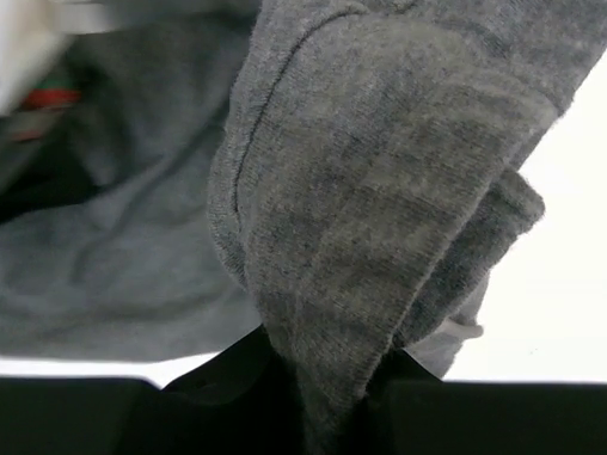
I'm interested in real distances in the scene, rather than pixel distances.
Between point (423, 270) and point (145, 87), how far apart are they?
0.18 m

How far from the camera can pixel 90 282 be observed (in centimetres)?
24.6

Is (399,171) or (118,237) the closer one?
(399,171)

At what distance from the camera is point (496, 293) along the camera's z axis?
0.29m

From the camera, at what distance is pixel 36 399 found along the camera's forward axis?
0.114 ft

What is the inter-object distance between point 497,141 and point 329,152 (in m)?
0.03

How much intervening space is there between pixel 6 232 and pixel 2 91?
0.13 metres

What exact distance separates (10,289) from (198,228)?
0.327ft

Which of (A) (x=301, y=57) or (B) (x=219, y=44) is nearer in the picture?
(A) (x=301, y=57)

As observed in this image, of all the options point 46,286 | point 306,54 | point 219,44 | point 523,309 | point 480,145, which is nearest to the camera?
point 480,145

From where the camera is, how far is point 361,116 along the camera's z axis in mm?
96

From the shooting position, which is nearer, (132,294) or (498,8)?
(498,8)

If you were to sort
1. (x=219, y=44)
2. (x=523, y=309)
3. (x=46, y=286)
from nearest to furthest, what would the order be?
1. (x=219, y=44)
2. (x=46, y=286)
3. (x=523, y=309)

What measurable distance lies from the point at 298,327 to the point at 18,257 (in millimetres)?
203

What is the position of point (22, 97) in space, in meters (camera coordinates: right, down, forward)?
(-0.072, -0.034, 0.128)

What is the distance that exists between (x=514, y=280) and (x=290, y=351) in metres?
0.24

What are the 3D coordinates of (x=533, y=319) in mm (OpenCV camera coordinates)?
(155, 62, 301)

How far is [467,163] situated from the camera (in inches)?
3.39

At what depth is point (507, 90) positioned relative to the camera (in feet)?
0.30

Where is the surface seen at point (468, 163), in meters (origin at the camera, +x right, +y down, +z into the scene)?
(0.031, -0.012, 0.086)

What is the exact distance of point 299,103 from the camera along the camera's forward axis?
4.15 inches

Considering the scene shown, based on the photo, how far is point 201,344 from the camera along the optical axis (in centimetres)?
25.7

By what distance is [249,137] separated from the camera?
0.11m
